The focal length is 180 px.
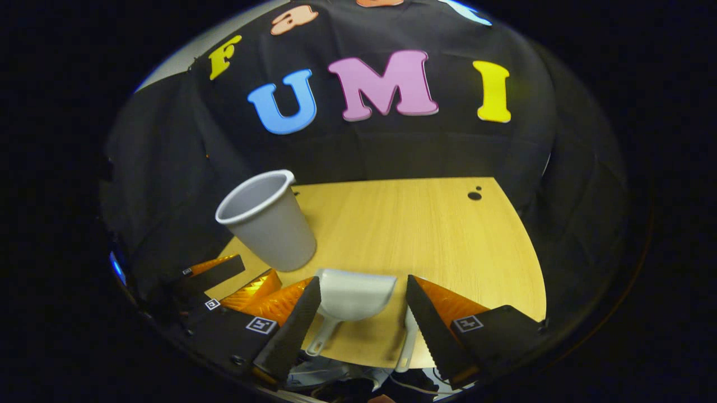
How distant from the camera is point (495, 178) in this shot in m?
0.614

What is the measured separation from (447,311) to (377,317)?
0.273 m

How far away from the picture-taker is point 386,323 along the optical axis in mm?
271

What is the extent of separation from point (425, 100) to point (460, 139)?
0.201 m

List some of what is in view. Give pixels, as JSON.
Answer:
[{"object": "bin", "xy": [269, 221]}, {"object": "dustpan", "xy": [350, 294]}, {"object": "thin white handle", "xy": [408, 341]}]

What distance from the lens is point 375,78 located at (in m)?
0.445

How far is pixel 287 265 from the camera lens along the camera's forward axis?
0.392 meters

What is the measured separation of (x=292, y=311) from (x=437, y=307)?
0.087 m

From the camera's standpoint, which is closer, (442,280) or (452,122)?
(442,280)

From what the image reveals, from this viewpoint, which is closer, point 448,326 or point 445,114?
point 448,326

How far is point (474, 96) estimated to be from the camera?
15.69 inches

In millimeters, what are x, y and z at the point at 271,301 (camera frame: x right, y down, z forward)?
(-57, 71, 91)

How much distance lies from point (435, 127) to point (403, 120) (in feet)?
0.382

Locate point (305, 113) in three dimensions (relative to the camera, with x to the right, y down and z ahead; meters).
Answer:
(-0.199, -0.387, 0.566)

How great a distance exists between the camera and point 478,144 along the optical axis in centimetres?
52.8

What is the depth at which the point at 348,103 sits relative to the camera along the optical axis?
0.525 m

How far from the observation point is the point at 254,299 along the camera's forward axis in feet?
0.297

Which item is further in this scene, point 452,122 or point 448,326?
point 452,122
